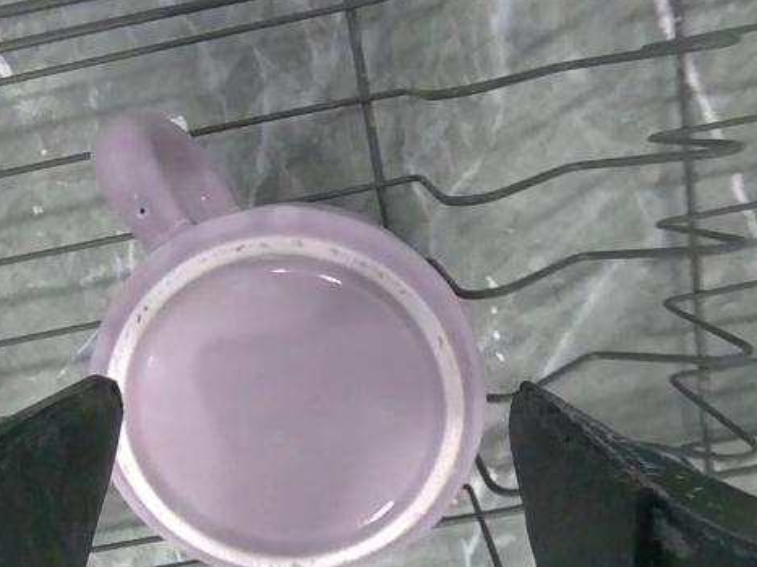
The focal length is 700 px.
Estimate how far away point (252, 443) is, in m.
0.179
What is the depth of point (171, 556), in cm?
31.1
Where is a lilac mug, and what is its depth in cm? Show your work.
Position in the image: (287, 349)
Edge pixels: (96, 344), (477, 344)
Apparent size = 477 - 96 = 381 px
True size ≈ 9.4 cm
Distance from the camera = focal length × true size / apparent size = 700 × 9.4 / 381 = 17.3 cm
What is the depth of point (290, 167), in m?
0.269
